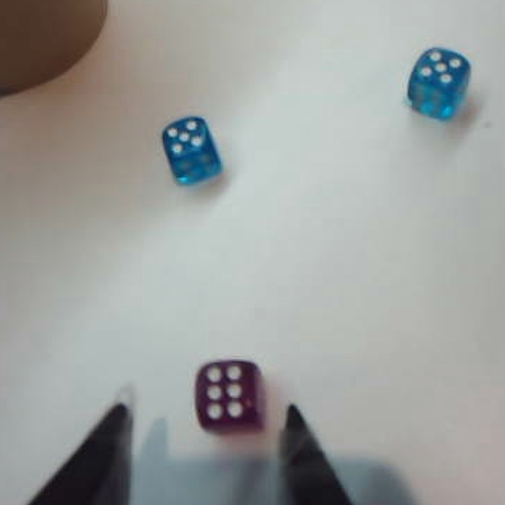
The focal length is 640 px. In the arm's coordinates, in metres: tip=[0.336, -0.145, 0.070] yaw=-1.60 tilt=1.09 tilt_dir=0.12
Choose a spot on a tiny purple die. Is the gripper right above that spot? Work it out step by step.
Tiny purple die: pixel (228, 397)
Where the gripper would land: (268, 466)
Error right in the picture ≈ -0.004 m
Error up in the picture ≈ 0.010 m
Picture right, in the arm's axes = (cos(yaw), sin(yaw)) = (cos(-1.60), sin(-1.60)) = (-0.029, -1.000)
Picture up, in the arm's axes = (-sin(yaw), cos(yaw)) = (1.000, -0.029)
Move = error right × picture right + error up × picture up = -0.004 × (-0.029, -1.000) + 0.010 × (1.000, -0.029) = (0.010, 0.004) m
Goal = tip + move = (0.336, -0.145) + (0.010, 0.004) = (0.346, -0.141) m
Distance to move = √(0.010² + 0.004²) = 0.011 m
Lined up (within 0.02 m)? 0.011 < 0.02, so yes
